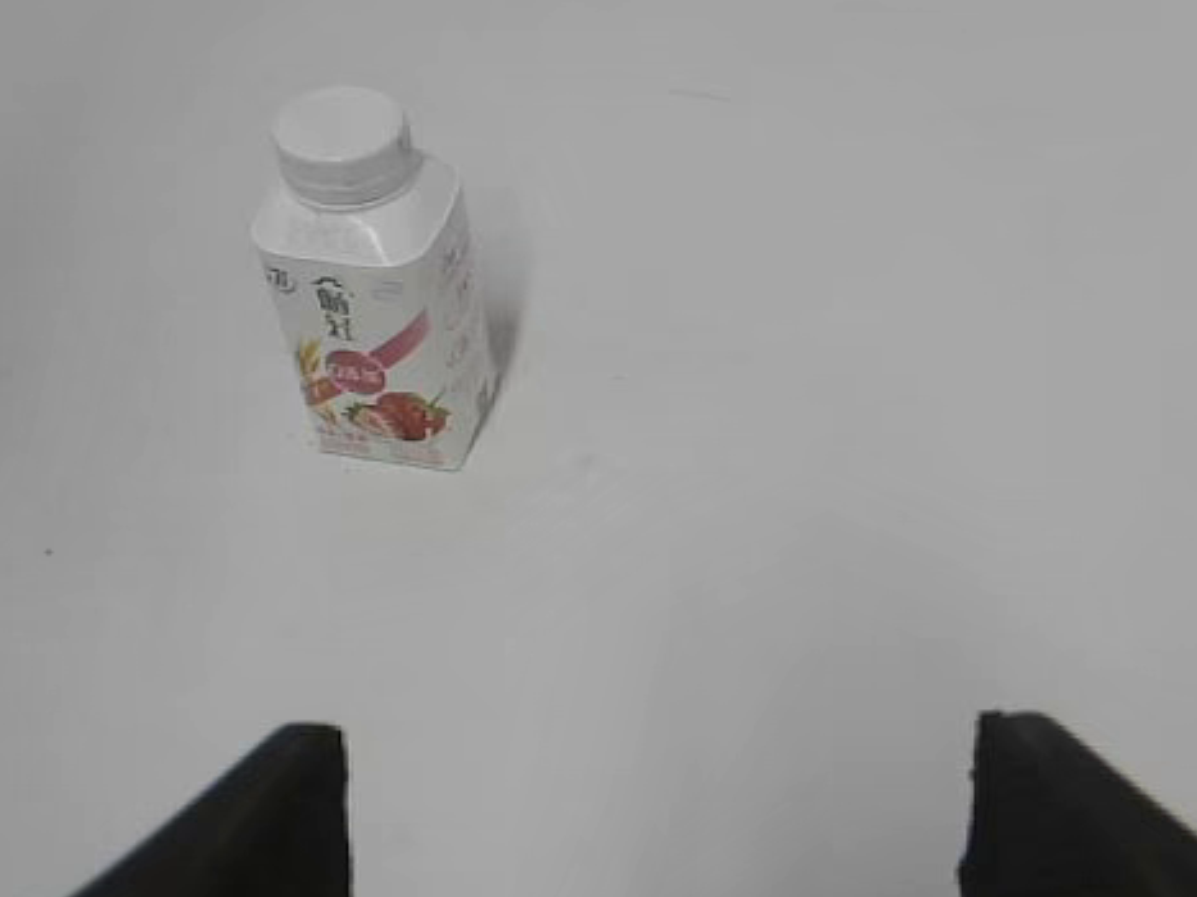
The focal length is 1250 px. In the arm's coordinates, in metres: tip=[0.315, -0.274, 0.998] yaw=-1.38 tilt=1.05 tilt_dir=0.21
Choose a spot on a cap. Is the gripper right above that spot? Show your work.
Cap: at (342, 142)
Where the gripper would land: below the image
Offset right in the image ≈ -0.089 m
Offset up in the image ≈ 0.257 m
Image right, in the arm's axes = (cos(yaw), sin(yaw)) = (cos(-1.38), sin(-1.38)) = (0.190, -0.982)
Image up, in the arm's axes = (-sin(yaw), cos(yaw)) = (0.982, 0.190)
Move = offset right × image right + offset up × image up = -0.089 × (0.190, -0.982) + 0.257 × (0.982, 0.190) = (0.235, 0.136) m
Goal = tip + move = (0.315, -0.274) + (0.235, 0.136) = (0.550, -0.138) m
Length of the move = √(0.235² + 0.136²) = 0.272 m
Lined up (within 0.02 m)? 0.272 ≥ 0.02, so no
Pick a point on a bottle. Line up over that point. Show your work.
Bottle: at (367, 319)
Where the gripper would land: below the image
Offset right in the image ≈ -0.089 m
Offset up in the image ≈ 0.234 m
Image right, in the arm's axes = (cos(yaw), sin(yaw)) = (cos(-1.38), sin(-1.38)) = (0.190, -0.982)
Image up, in the arm's axes = (-sin(yaw), cos(yaw)) = (0.982, 0.190)
Move = offset right × image right + offset up × image up = -0.089 × (0.190, -0.982) + 0.234 × (0.982, 0.190) = (0.213, 0.132) m
Goal = tip + move = (0.315, -0.274) + (0.213, 0.132) = (0.528, -0.142) m
Length of the move = √(0.213² + 0.132²) = 0.251 m
Lined up before moving (within 0.02 m)? 0.251 ≥ 0.02, so no
